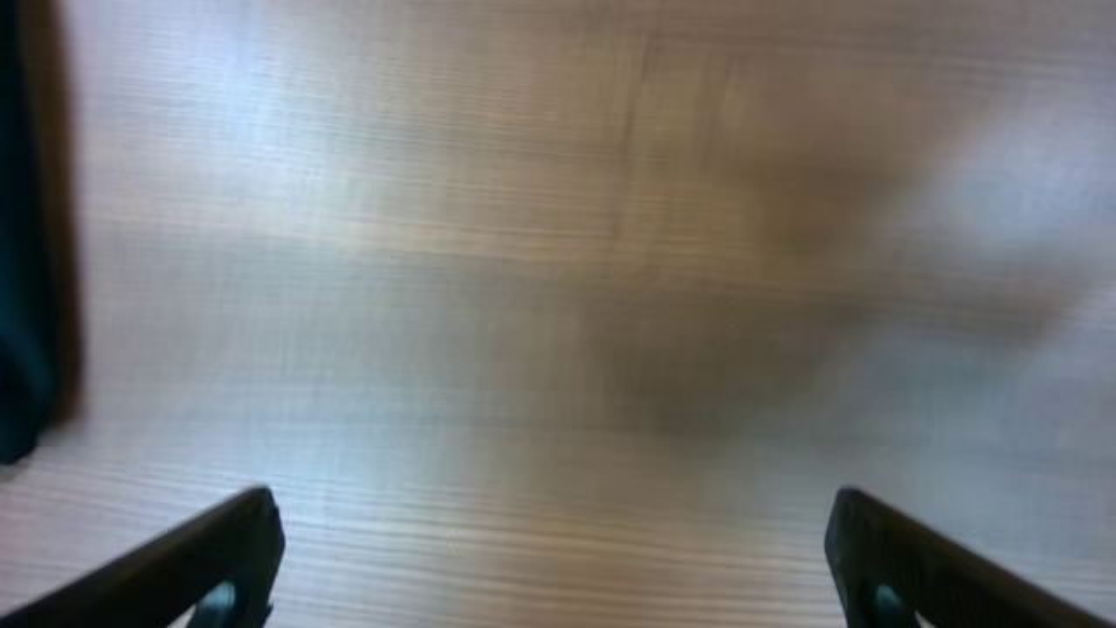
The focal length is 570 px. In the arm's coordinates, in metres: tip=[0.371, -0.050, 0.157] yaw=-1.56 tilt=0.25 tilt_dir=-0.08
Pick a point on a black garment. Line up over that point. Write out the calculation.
Black garment: pixel (28, 320)
Where the gripper would land: (550, 312)
Offset right in the picture ≈ -0.224 m
Offset up in the picture ≈ -0.001 m
Picture right, in the arm's axes = (cos(yaw), sin(yaw)) = (cos(-1.56), sin(-1.56)) = (0.011, -1.000)
Picture up, in the arm's axes = (-sin(yaw), cos(yaw)) = (1.000, 0.011)
Move = offset right * picture right + offset up * picture up = -0.224 * (0.011, -1.000) + (-0.001) * (1.000, 0.011) = (-0.003, 0.224) m
Goal = tip + move = (0.371, -0.050) + (-0.003, 0.224) = (0.368, 0.174) m
Length of the move = sqrt((-0.003)^2 + 0.224^2) = 0.224 m
Lined up already (within 0.02 m)? 0.224 >= 0.02, so no
